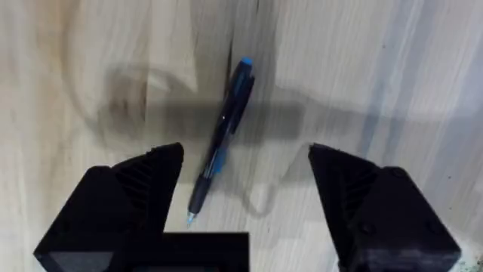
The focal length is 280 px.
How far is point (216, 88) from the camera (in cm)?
20.4
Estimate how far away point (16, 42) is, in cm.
19.2
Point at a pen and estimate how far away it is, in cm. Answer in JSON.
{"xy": [242, 80], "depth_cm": 19.7}
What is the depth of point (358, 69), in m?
0.204
